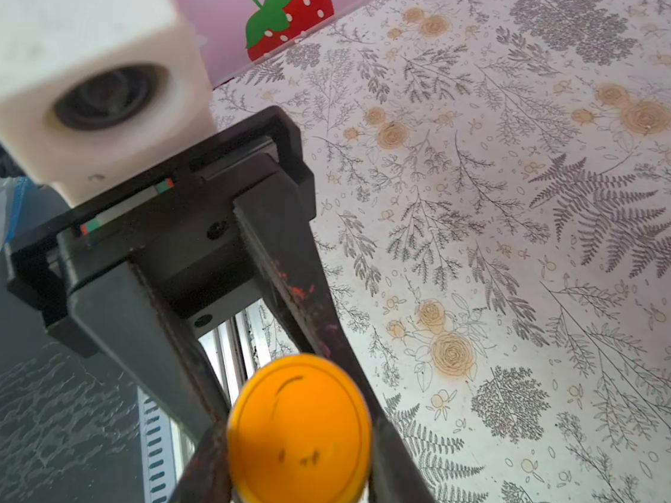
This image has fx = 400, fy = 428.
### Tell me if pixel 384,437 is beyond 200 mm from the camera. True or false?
false

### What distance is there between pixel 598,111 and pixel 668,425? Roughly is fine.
296 mm

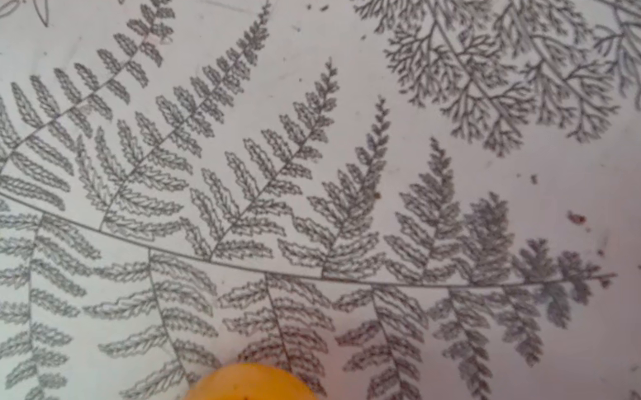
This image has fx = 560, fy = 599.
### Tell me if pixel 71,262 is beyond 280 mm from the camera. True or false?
false

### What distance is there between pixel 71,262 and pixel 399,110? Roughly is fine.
78 mm

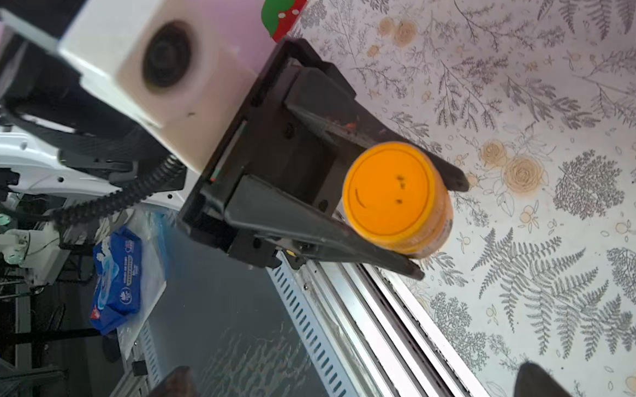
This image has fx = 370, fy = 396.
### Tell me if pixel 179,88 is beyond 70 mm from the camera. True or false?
true

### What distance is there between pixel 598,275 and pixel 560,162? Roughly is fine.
106 mm

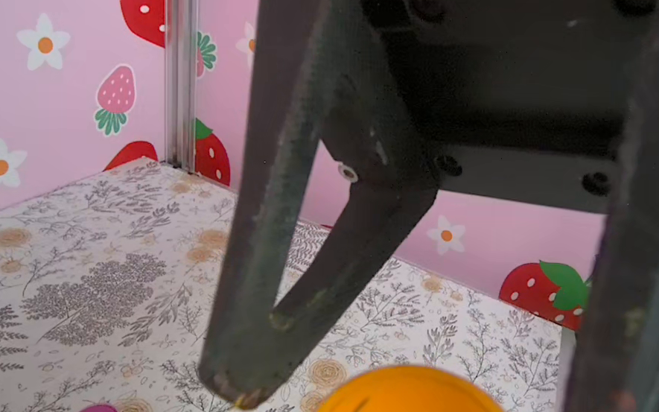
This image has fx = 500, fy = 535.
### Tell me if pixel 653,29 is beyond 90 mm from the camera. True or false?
false

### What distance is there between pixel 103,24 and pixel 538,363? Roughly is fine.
690 mm

